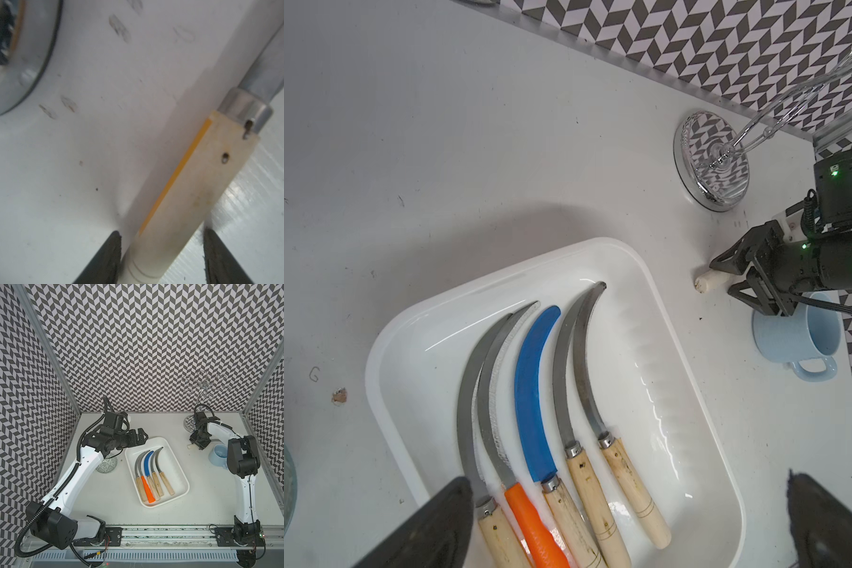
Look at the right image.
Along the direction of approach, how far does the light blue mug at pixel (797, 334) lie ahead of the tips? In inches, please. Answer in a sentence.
The gripper's remaining advance to be level with the light blue mug at pixel (797, 334) is 12.2 inches.
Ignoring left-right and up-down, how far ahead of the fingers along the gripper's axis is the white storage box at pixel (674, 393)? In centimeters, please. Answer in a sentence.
For the fingertips to be even with the white storage box at pixel (674, 393), the arm must advance 22.3 centimeters.
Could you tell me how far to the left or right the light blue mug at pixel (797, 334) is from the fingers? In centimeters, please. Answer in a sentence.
The side offset from the fingertips to the light blue mug at pixel (797, 334) works out to 25.7 centimeters to the right.
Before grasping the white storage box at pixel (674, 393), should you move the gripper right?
Yes
